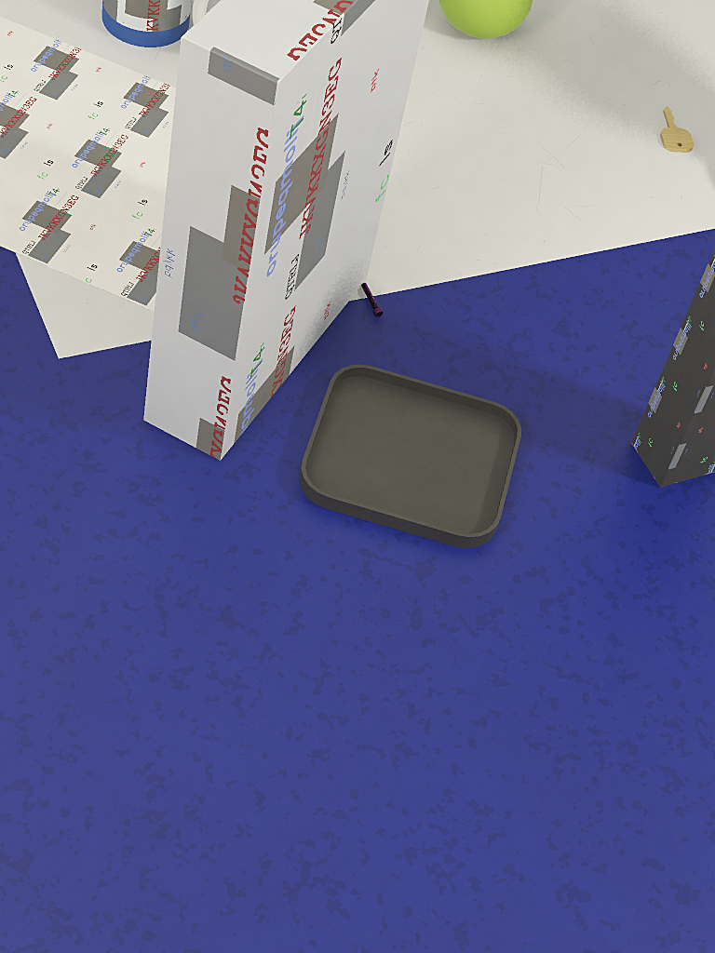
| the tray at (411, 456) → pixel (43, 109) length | 0.39 m. |
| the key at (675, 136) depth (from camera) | 1.40 m. |
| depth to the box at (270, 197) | 0.98 m. |
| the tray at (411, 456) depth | 1.16 m. |
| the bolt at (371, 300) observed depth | 1.24 m. |
